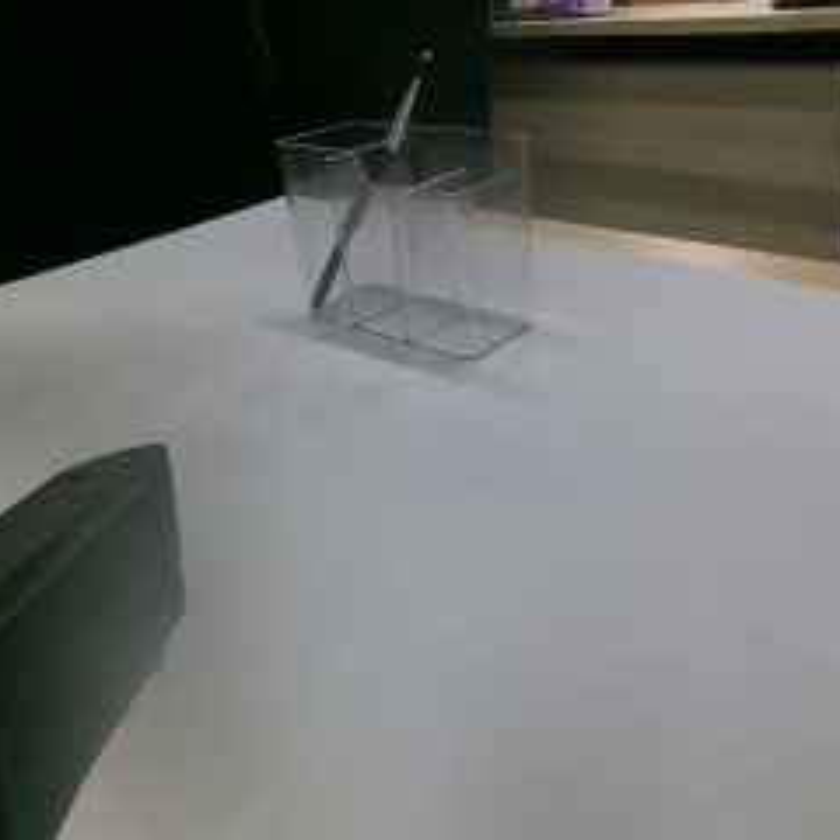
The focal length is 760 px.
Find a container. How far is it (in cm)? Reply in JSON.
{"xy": [414, 236], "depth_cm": 36.3}
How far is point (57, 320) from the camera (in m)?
0.476
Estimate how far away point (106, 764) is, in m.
0.196
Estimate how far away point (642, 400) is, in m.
0.334
